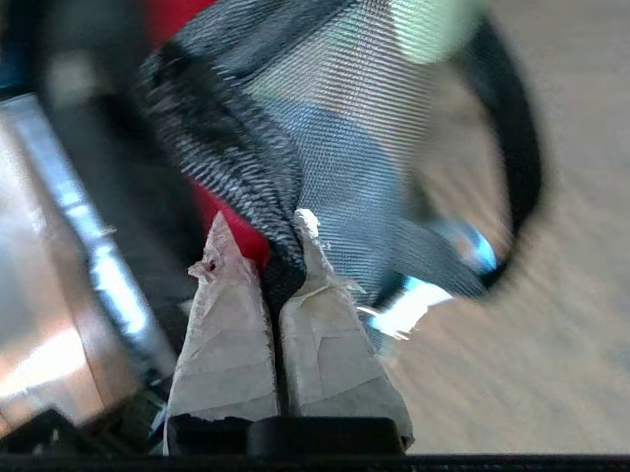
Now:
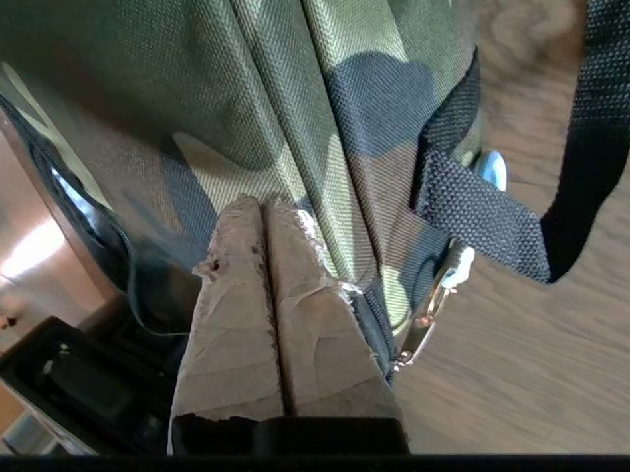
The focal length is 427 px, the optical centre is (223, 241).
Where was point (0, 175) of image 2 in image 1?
[38, 282]
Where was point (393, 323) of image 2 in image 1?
hidden
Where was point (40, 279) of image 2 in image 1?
[49, 384]
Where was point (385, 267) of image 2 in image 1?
hidden
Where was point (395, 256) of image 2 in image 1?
hidden
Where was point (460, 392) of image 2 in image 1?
out of view
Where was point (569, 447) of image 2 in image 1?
out of view
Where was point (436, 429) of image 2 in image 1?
out of view
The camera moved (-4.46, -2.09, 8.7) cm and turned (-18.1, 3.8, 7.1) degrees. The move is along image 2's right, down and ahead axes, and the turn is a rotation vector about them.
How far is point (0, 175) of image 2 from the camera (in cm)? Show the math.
Same point in image 1: (38, 282)
Lens distortion: small
With the camera's turn undone = (38, 282) rotated by (18.1, -3.8, -7.1) degrees = (-1, 171)
Parallax in y = 171 − 175 = -4 px, too small to triangulate
Depth ≈ 77.6 cm
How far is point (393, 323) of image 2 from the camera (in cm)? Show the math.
Same point in image 1: hidden, so can't triangulate
Depth ≈ 18.4 cm
